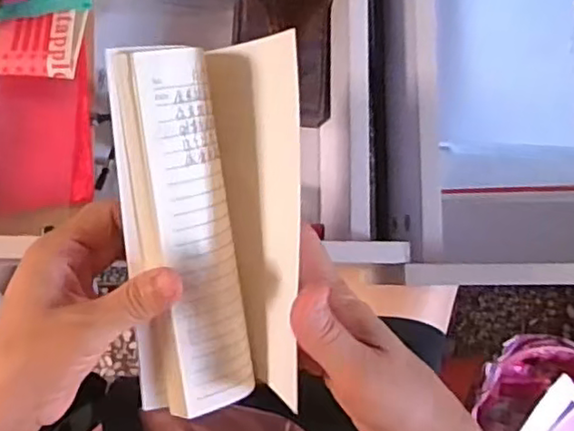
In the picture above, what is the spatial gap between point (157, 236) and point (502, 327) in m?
1.053

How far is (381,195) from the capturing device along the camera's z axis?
22.77 inches

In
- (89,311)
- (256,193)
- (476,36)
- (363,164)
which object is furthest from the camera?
(476,36)

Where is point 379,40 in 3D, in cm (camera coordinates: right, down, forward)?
(8.1, -15.6, 57.8)

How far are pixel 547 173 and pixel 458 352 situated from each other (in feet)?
2.362

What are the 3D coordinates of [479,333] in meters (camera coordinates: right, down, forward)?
(0.359, 0.223, 1.232)

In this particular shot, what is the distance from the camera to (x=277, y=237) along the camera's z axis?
0.344 m

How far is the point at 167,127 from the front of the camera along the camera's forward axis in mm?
314

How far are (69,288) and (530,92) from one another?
41.7 cm

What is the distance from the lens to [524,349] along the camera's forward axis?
929mm

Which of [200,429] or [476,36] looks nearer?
[200,429]

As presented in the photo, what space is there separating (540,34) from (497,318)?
785 millimetres

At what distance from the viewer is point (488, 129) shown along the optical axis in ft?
1.794

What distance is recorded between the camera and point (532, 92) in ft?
1.824

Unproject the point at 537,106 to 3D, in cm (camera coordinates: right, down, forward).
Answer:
(20.7, -9.1, 55.6)

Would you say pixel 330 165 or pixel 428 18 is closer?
pixel 428 18

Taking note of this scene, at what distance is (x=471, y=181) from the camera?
21.59 inches

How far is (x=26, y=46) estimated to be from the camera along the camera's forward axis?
446 millimetres

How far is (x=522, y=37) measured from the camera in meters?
0.553

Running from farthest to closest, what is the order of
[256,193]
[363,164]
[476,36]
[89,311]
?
1. [476,36]
2. [363,164]
3. [256,193]
4. [89,311]

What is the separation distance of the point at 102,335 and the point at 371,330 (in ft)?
0.467

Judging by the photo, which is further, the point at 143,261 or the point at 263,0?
the point at 263,0

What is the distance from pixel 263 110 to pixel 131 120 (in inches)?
2.91
